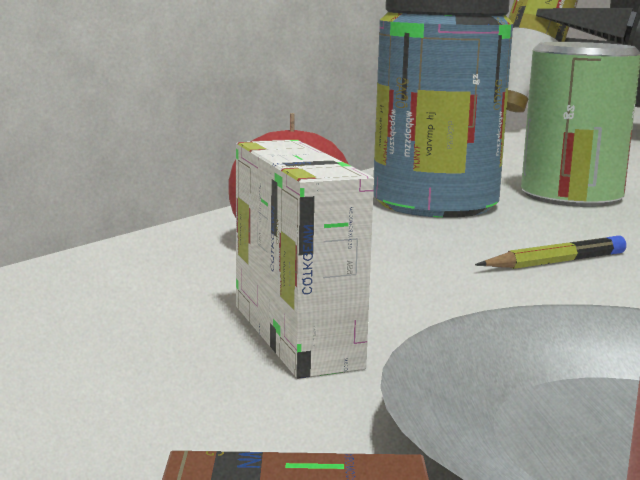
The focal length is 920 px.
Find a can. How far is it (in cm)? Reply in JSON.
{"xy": [579, 122], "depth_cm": 63.1}
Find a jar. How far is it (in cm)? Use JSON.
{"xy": [441, 106], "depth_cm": 58.5}
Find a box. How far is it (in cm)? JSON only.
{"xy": [304, 254], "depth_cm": 34.4}
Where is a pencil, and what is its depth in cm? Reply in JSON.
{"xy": [557, 253], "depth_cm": 51.1}
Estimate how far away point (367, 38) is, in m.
1.078
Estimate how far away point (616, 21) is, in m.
0.894
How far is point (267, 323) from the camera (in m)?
0.387
